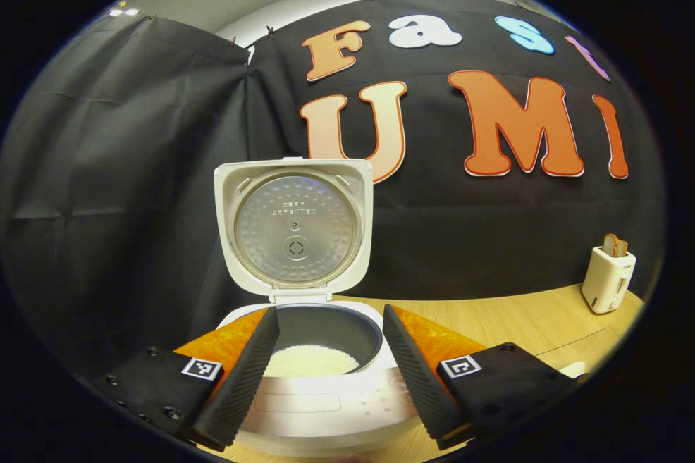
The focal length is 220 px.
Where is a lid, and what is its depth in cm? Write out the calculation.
Pixel: (291, 201)
Edge pixels: (219, 234), (371, 226)
Apparent span = sqrt((371 - 219)^2 + (234 - 226)^2) = 152 px
True span: about 24.1 cm
Depth = focal length * true span / apparent span = 220 * 24.1 / 152 = 34.9 cm
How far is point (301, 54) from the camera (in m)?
0.703
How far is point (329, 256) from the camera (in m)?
0.360
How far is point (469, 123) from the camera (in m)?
0.409
